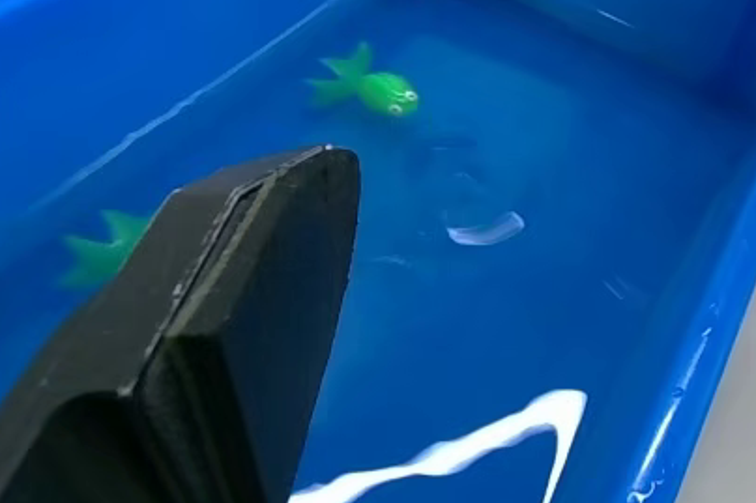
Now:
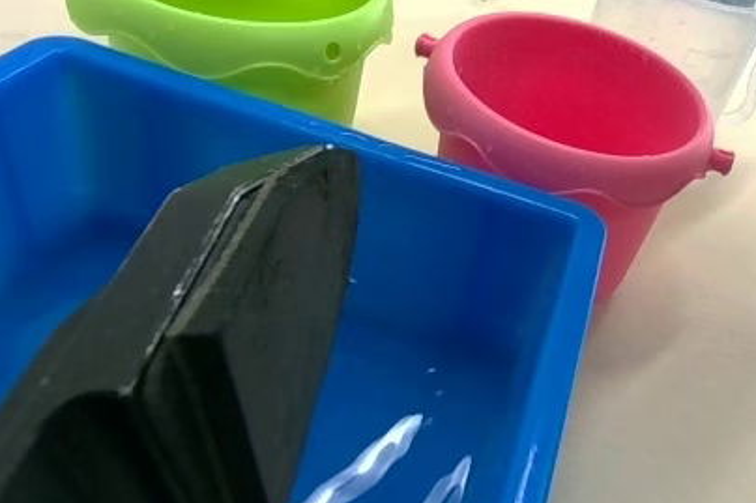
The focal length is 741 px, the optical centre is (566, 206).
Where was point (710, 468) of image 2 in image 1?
out of view
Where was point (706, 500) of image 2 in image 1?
out of view
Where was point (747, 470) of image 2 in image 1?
out of view
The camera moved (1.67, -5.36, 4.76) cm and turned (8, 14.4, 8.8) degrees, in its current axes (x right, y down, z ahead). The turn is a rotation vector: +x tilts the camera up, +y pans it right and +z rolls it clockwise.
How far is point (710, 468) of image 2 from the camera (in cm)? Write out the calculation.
In image 1: out of view, so can't triangulate
Estimated depth ≈ 26.7 cm
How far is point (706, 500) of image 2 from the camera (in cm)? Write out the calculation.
In image 1: out of view, so can't triangulate
Estimated depth ≈ 25.6 cm
